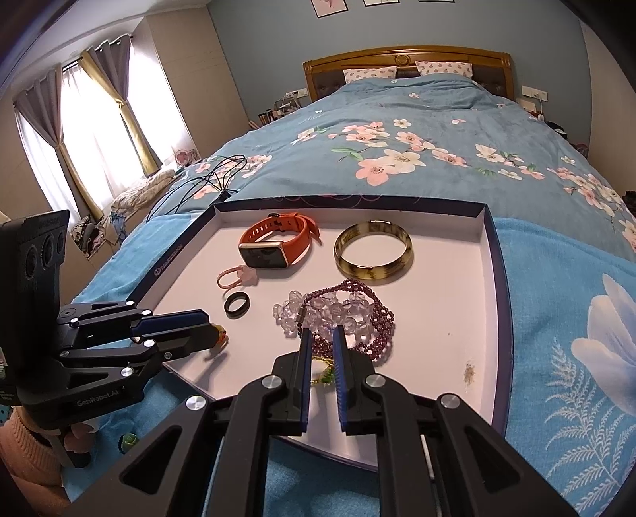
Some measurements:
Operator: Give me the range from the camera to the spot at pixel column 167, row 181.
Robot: It's 179.5 centimetres away.
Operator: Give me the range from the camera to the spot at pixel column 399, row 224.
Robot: It's 19.6 centimetres away.
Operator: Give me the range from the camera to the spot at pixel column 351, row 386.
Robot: It's 7.7 centimetres away.
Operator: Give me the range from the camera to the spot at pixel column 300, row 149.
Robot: It's 54.2 centimetres away.
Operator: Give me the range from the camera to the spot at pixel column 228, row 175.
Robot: It's 78.7 centimetres away.
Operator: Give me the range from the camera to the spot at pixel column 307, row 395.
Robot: It's 7.7 centimetres away.
